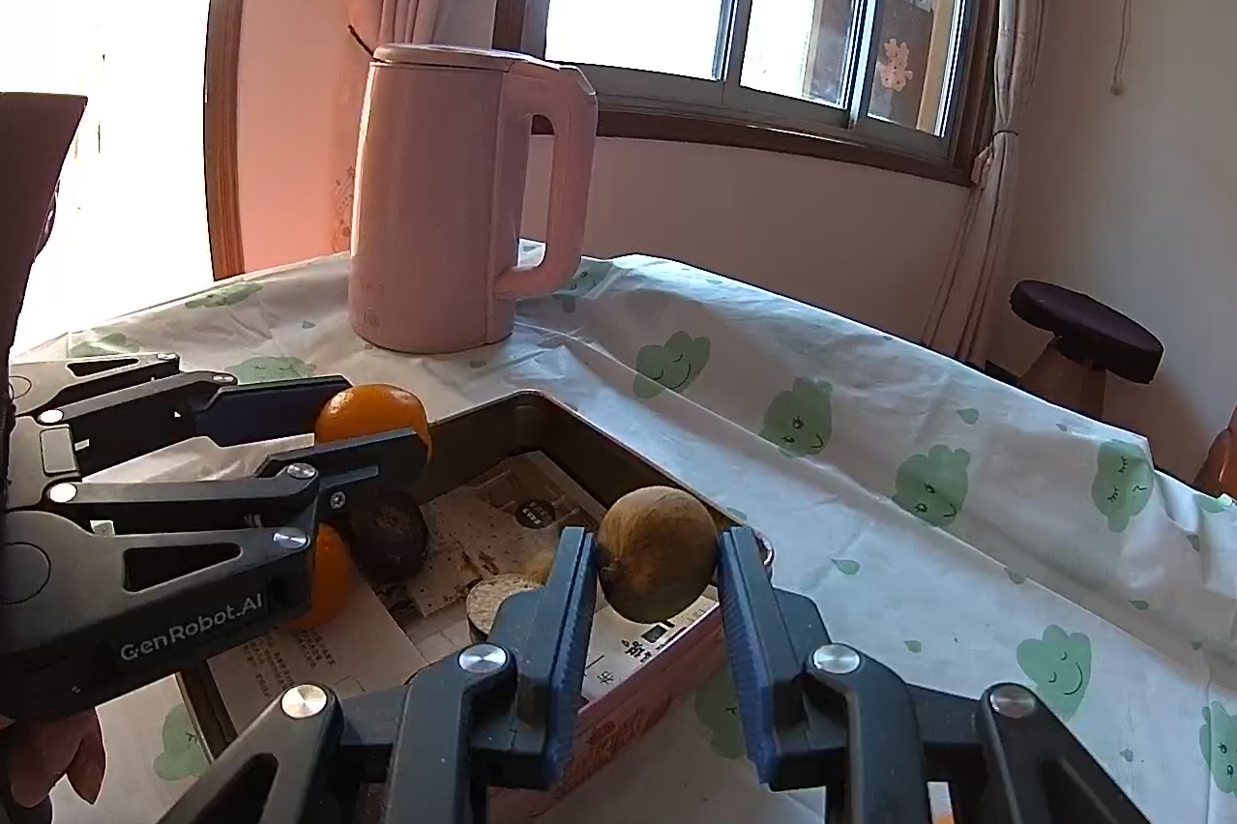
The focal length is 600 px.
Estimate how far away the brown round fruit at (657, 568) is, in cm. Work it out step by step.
Actual size ≈ 2.8 cm
Opposite edges: (657, 486), (657, 621)
Size in the image = 621 - 486 = 135 px
Depth = focal length * actual size / size in the image = 600 * 2.8 / 135 = 12.4 cm
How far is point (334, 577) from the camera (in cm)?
19.1
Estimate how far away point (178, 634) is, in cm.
7.3
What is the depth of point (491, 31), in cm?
93.8
